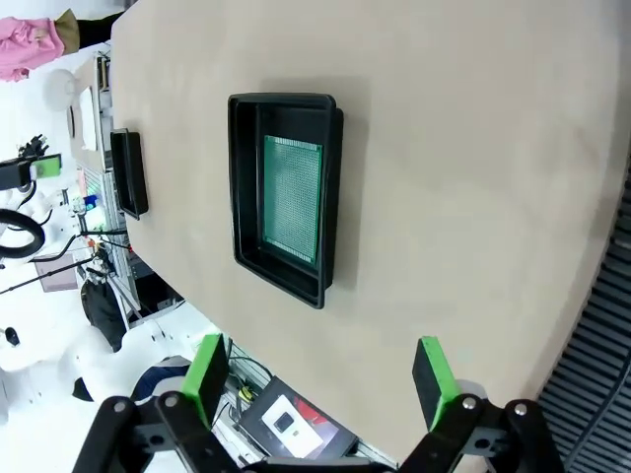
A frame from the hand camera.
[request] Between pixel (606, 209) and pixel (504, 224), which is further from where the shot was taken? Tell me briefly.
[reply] Pixel (504, 224).
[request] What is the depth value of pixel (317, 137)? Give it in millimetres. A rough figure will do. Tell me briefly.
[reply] Approximately 304 millimetres.
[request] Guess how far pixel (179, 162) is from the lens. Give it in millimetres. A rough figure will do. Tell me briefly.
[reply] 510 millimetres from the camera.
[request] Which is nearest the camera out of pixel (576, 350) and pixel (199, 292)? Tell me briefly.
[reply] Pixel (576, 350) sits closer.
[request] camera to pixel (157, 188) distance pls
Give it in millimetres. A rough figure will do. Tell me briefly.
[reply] I'd estimate 613 millimetres.
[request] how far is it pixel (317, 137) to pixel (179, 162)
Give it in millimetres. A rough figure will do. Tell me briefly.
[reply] Roughly 297 millimetres in a straight line.
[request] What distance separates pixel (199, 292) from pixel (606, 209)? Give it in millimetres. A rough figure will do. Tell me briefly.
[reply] 586 millimetres or so.
